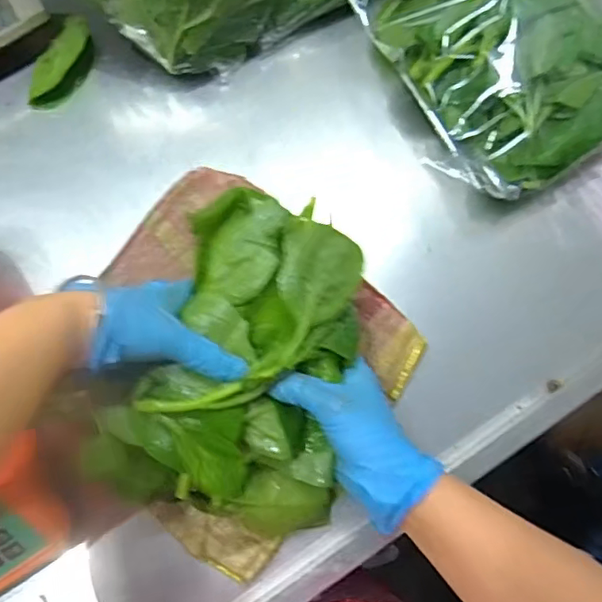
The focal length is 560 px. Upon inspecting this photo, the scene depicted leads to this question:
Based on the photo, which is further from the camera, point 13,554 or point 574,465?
point 574,465

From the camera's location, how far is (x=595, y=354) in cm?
50.4

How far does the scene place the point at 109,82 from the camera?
54.1 centimetres

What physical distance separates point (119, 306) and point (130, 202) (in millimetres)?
212

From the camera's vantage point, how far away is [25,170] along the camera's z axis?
19.98 inches

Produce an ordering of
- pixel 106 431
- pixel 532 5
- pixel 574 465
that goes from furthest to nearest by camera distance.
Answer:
1. pixel 574 465
2. pixel 532 5
3. pixel 106 431

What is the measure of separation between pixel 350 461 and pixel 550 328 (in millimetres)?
271

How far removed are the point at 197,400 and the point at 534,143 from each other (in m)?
0.364

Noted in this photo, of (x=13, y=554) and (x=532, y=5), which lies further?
(x=532, y=5)

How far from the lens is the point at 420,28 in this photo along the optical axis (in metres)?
0.532

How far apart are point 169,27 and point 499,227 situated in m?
0.360

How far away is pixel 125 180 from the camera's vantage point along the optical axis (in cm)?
51.6

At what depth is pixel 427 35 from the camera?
1.735 feet

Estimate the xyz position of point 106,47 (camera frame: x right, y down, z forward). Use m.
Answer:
(-0.192, -0.247, 0.542)

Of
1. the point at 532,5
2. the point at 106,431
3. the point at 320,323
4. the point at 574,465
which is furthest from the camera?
the point at 574,465

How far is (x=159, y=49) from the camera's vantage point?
0.514m

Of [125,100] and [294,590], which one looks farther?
[125,100]

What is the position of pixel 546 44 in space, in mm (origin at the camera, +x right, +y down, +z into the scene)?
(207, -218, 507)

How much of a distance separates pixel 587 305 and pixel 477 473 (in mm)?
197

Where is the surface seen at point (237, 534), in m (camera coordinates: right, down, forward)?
(-0.051, 0.184, 0.423)

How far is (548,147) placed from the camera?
0.510m

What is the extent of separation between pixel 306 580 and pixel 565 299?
1.123ft

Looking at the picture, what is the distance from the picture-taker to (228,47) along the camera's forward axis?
0.540 m
